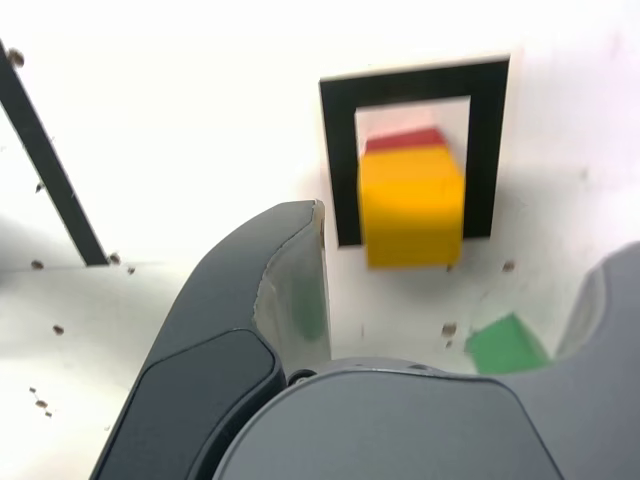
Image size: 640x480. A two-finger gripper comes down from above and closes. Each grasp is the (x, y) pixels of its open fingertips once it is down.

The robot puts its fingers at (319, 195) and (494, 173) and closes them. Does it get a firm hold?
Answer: Yes

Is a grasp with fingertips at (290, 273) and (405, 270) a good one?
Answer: No

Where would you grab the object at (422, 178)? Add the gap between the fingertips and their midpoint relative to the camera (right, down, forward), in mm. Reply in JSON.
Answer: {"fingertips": [[339, 203], [472, 191]], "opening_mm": 64, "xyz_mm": [43, -21, 190]}

